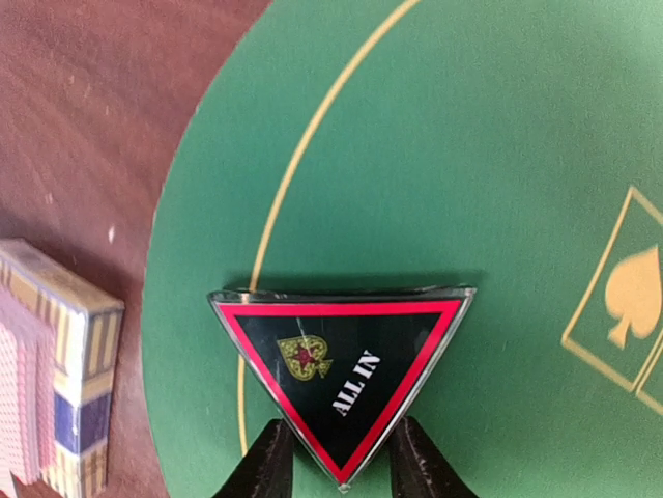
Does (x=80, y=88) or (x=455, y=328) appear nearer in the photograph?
(x=455, y=328)

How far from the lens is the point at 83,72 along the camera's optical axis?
0.340 ft

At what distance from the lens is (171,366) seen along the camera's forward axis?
0.323ft

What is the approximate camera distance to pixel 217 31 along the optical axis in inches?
3.88

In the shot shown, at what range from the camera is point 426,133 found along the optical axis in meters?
0.091

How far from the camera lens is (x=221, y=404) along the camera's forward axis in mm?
97

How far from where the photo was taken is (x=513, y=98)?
3.50 inches

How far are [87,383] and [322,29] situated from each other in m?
0.134

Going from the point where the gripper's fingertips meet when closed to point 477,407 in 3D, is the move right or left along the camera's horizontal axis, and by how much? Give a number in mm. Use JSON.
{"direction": "right", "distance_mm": 40}

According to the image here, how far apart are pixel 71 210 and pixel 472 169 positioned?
0.136 meters

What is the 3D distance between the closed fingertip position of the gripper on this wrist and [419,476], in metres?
0.031

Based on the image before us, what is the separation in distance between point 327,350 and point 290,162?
51mm

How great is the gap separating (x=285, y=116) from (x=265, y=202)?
0.025m

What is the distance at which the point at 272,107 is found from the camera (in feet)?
0.312

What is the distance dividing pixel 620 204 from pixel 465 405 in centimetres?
7.9

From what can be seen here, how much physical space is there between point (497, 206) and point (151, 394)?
0.402ft

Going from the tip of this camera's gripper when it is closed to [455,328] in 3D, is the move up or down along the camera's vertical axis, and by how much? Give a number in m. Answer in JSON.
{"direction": "up", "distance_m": 0.034}

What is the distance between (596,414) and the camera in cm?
8.7

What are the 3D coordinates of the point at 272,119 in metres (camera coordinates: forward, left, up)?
(0.095, 0.018, 0.036)

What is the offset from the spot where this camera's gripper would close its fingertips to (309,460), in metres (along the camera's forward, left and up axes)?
(0.003, 0.010, -0.011)

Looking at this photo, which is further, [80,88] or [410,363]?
[80,88]

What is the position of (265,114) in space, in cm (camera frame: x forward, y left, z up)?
(9.5, 2.0, 3.8)

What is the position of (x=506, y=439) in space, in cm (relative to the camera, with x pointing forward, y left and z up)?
(9.0, -5.3, -6.0)

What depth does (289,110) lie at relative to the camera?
0.095 m
